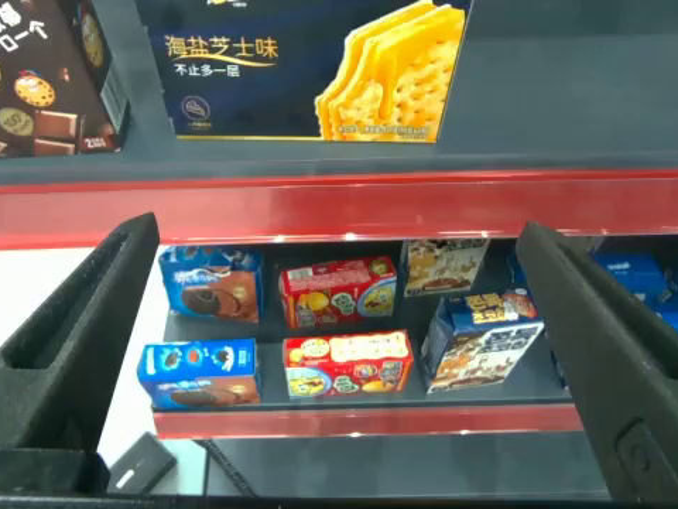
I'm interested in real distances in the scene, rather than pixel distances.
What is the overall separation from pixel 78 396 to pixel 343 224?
19.9 centimetres

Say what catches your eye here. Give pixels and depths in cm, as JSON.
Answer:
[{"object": "cracker box", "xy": [315, 64], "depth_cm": 23.1}]

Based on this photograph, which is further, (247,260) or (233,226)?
(247,260)

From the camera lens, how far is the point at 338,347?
21.34 inches

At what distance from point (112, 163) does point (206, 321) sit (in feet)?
1.299

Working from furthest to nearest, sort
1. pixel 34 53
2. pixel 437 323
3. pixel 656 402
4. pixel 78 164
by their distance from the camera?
pixel 437 323
pixel 78 164
pixel 34 53
pixel 656 402

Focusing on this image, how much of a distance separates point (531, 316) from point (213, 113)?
384 mm

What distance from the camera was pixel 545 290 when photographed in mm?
117

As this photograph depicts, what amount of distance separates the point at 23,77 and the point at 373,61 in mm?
172

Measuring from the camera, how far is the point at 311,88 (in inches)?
9.50

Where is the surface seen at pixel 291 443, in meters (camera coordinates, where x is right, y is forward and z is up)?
(-0.090, 0.889, -0.364)

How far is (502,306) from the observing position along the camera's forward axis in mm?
497

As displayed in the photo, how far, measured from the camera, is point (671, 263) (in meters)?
0.645

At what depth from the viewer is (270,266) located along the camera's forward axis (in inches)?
24.57

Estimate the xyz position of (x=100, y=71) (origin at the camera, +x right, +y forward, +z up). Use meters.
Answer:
(-0.124, 0.234, 0.095)

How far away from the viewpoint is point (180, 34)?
219 mm

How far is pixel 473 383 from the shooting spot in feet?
1.928

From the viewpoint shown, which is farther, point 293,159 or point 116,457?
point 116,457
